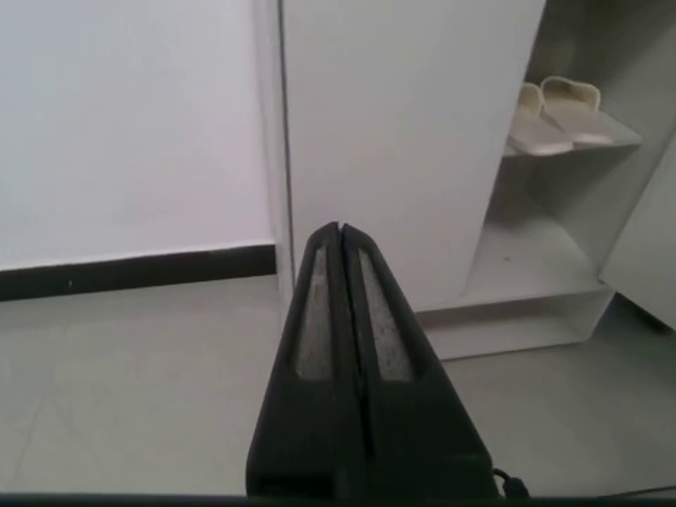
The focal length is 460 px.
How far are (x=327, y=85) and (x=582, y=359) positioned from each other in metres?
0.732

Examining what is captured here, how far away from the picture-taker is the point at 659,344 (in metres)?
0.943

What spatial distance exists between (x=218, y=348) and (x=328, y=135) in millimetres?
522

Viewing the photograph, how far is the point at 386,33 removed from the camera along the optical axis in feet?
1.565

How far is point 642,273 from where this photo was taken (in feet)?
2.505

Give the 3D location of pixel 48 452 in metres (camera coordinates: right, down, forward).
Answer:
(-0.477, 0.329, 0.716)

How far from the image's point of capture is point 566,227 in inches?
36.64

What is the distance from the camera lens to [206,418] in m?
0.776

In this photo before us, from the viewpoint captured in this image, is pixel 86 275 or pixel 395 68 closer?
pixel 395 68

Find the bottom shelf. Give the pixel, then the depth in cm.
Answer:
(530,268), 85.4 cm

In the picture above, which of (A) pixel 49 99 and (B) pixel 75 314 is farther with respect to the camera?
(B) pixel 75 314

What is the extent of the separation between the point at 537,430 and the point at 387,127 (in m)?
0.580

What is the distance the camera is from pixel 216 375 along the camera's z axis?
0.839m

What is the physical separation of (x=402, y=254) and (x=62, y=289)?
0.738 metres

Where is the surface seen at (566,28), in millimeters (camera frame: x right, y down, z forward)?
(398, -393, 839)

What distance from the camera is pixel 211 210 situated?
3.003 ft

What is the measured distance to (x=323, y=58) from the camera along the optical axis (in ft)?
1.561

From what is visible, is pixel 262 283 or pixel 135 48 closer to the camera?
pixel 135 48
